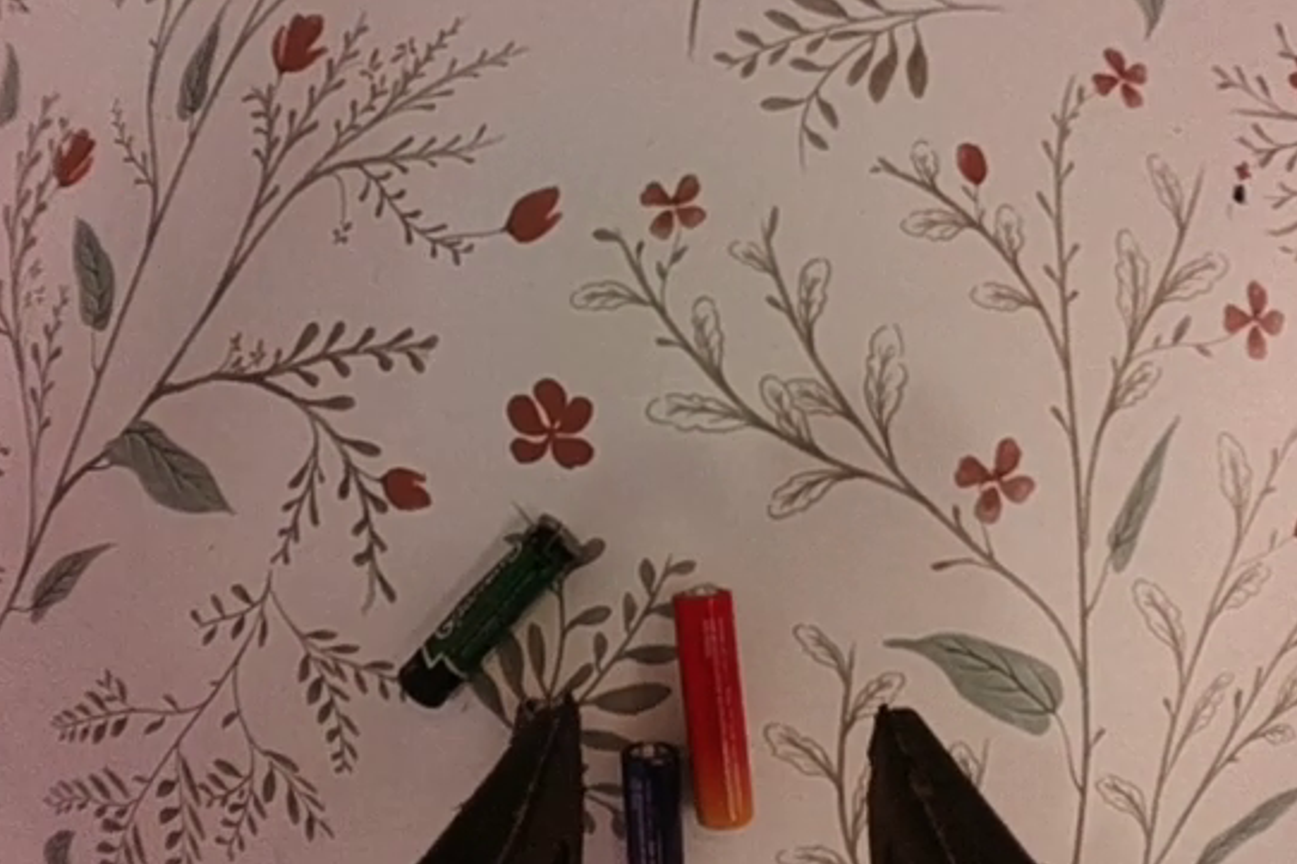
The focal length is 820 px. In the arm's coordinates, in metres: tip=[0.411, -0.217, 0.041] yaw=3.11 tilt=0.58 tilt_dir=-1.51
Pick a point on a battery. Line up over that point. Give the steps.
Battery: at (702, 611)
Where the gripper would land: (740, 671)
Error right in the image ≈ -0.006 m
Error up in the image ≈ 0.010 m
Image right, in the arm's axes = (cos(yaw), sin(yaw)) = (cos(3.11), sin(3.11)) = (-1.000, 0.032)
Image up, in the arm's axes = (-sin(yaw), cos(yaw)) = (-0.032, -1.000)
Move = error right × image right + error up × image up = -0.006 × (-1.000, 0.032) + 0.010 × (-0.032, -1.000) = (0.006, -0.010) m
New position = tip + move = (0.411, -0.217) + (0.006, -0.010) = (0.417, -0.227) m
Distance to move = √(0.006² + (-0.010)²) = 0.012 m
Lined up to begin with (within 0.02 m)? 0.012 < 0.02, so yes
